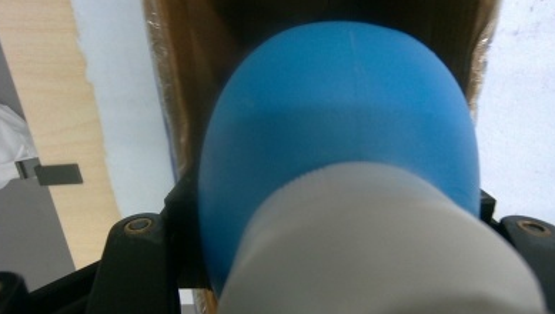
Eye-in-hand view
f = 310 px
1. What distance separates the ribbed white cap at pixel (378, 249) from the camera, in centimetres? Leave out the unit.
5.2
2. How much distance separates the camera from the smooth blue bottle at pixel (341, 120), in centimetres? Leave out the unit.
7.5
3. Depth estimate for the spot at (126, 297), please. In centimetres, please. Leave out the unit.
6.3
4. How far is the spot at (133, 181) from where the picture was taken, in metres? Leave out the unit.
0.301
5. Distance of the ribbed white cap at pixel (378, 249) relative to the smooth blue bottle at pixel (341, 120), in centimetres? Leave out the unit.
3.4
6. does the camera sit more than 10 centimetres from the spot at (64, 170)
Yep.
